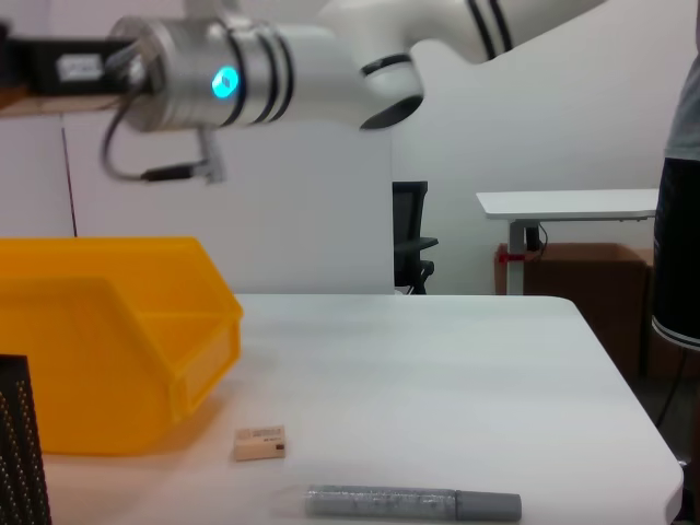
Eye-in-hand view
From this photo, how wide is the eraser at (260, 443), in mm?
20 mm.
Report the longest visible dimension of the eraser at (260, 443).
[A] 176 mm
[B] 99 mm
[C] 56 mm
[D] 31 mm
[D] 31 mm
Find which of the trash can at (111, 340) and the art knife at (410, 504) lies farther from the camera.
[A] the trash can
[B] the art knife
[A] the trash can
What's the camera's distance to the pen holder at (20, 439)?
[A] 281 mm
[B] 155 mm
[A] 281 mm
